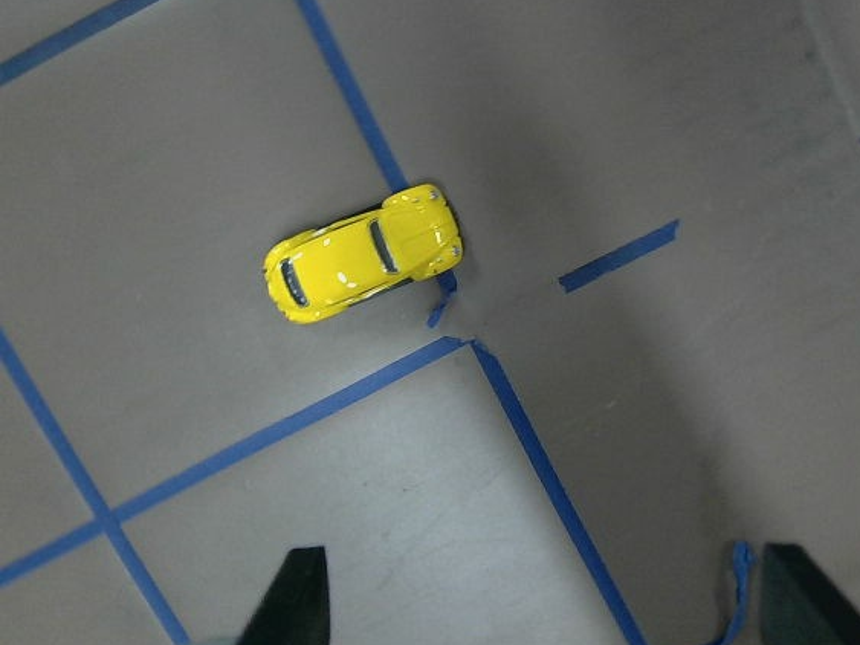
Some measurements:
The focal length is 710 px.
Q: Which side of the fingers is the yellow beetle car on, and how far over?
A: Best guess: 4 inches left.
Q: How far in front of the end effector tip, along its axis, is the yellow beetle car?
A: Around 8 inches forward.
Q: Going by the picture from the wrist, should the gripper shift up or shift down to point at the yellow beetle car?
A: Up, in the camera frame.
